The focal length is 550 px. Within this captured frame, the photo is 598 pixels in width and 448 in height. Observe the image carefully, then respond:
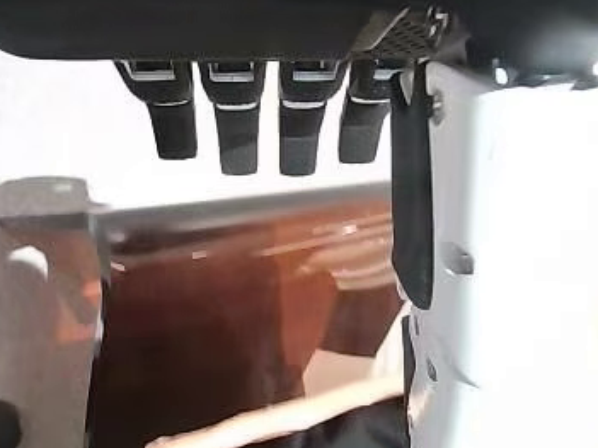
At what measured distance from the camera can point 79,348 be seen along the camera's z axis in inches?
23.80

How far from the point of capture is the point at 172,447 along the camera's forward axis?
0.252m

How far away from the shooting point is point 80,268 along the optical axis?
1.999 feet

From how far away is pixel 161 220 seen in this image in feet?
0.938

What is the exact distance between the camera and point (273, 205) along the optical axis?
324mm

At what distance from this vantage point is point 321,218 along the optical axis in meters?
0.349

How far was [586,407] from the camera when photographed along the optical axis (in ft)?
1.621
